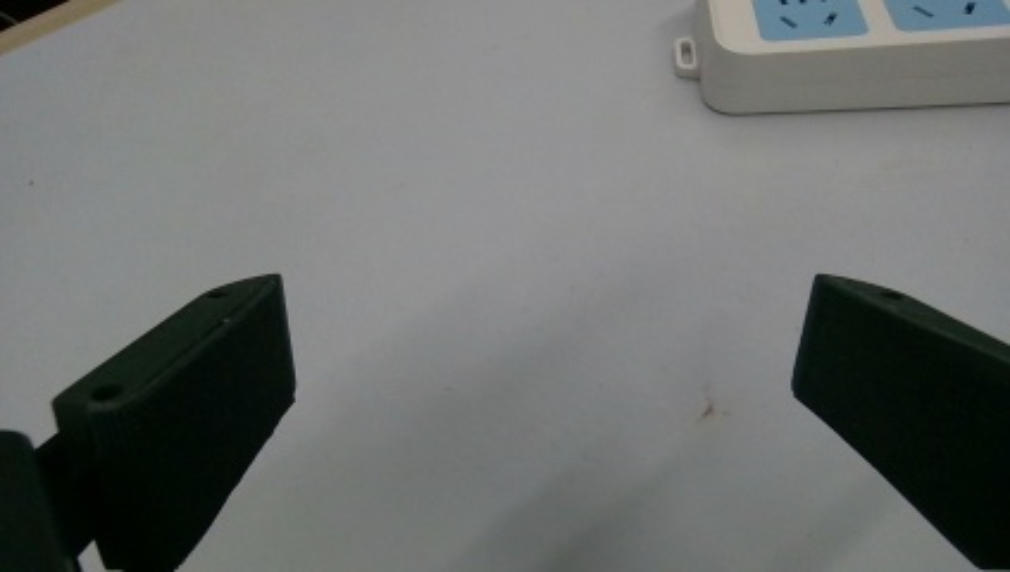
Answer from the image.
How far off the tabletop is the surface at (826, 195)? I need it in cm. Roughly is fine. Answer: Roughly 0 centimetres.
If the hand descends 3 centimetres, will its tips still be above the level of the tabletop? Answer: Yes.
